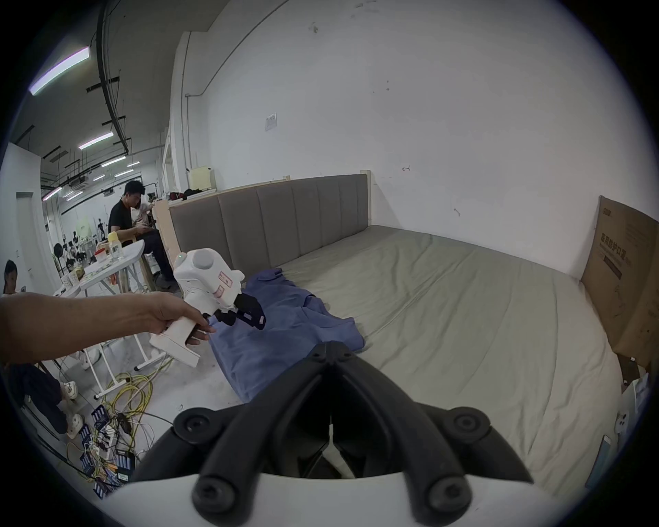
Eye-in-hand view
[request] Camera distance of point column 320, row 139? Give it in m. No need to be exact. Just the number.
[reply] 1.35
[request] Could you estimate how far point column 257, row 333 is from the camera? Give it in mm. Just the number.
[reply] 454
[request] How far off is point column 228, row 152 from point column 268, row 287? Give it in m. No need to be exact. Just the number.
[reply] 2.85
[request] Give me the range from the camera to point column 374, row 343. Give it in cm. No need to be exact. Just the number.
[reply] 42
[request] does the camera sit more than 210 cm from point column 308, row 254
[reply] no
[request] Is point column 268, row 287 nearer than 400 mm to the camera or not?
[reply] no
